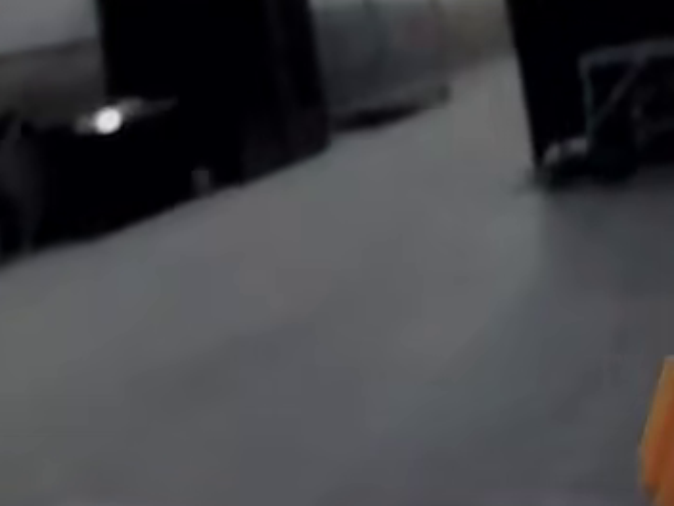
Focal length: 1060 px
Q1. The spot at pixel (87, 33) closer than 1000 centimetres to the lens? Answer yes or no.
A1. Yes.

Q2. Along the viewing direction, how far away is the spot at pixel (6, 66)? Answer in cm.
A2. 516.8 centimetres.

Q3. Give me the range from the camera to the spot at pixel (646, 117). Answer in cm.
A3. 702.3 centimetres.

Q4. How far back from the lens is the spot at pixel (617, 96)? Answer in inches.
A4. 279.3 inches.

